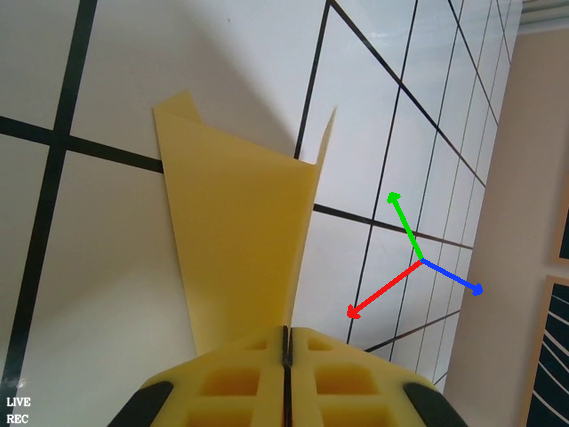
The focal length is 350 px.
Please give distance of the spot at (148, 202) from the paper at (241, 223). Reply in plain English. Somewhere around 4.1 centimetres.
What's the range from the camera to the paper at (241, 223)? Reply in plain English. Its depth is about 14.4 centimetres.
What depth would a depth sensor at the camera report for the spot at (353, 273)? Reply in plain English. The spot at (353, 273) sits about 23.8 centimetres away.
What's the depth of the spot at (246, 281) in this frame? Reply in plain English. The depth is 15.2 centimetres.
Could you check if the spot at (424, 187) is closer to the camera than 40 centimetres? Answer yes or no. Yes
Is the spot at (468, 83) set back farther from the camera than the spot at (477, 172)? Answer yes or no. No
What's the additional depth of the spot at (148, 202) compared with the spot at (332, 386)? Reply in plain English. The spot at (148, 202) is 4.2 centimetres farther back.
